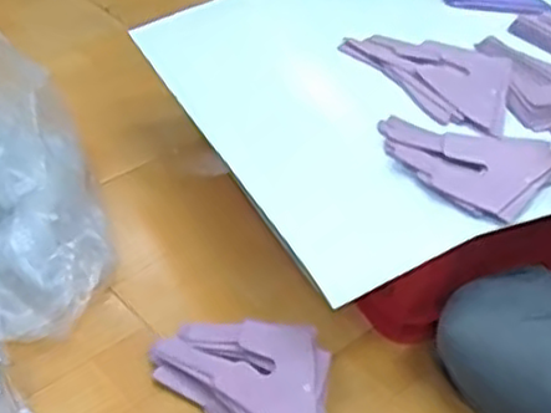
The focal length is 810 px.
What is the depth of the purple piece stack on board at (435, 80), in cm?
102.2
